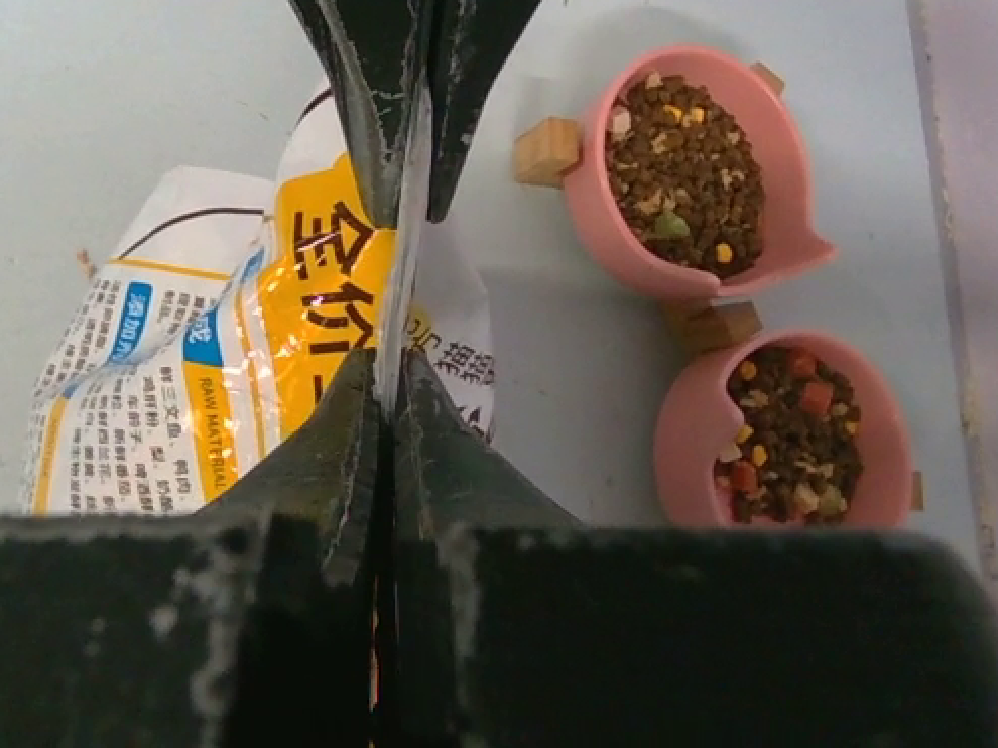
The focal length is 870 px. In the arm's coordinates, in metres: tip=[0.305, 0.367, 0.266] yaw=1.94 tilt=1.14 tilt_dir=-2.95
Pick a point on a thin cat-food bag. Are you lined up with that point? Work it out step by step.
Thin cat-food bag: pixel (224, 315)
Spot straight below the gripper: (191, 424)
Gap right in the picture ≈ -0.020 m (as if seen from straight overhead; perspective puts the point's pixel right of the landing spot)
Gap up in the picture ≈ 0.014 m
Picture right, in the arm's axes = (cos(yaw), sin(yaw)) = (cos(1.94), sin(1.94)) = (-0.361, 0.933)
Picture up, in the arm's axes = (-sin(yaw), cos(yaw)) = (-0.933, -0.361)
Move = gap right * picture right + gap up * picture up = -0.020 * (-0.361, 0.933) + 0.014 * (-0.933, -0.361) = (-0.006, -0.024) m
Goal = tip + move = (0.305, 0.367) + (-0.006, -0.024) = (0.299, 0.343) m
Length of the move = sqrt((-0.006)^2 + (-0.024)^2) = 0.025 m
Lined up (within 0.02 m)? 0.025 >= 0.02, so no
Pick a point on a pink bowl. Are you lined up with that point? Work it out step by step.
Pink bowl: pixel (795, 253)
Spot straight below the gripper: (191, 424)
Gap right in the picture ≈ 0.280 m
Gap up in the picture ≈ 0.083 m
Picture right, in the arm's axes = (cos(yaw), sin(yaw)) = (cos(1.94), sin(1.94)) = (-0.361, 0.933)
Picture up, in the arm's axes = (-sin(yaw), cos(yaw)) = (-0.933, -0.361)
Move = gap right * picture right + gap up * picture up = 0.280 * (-0.361, 0.933) + 0.083 * (-0.933, -0.361) = (-0.179, 0.231) m
Goal = tip + move = (0.305, 0.367) + (-0.179, 0.231) = (0.126, 0.598) m
Length of the move = sqrt((-0.179)^2 + 0.231^2) = 0.292 m
Lined up (within 0.02 m)? 0.292 >= 0.02, so no
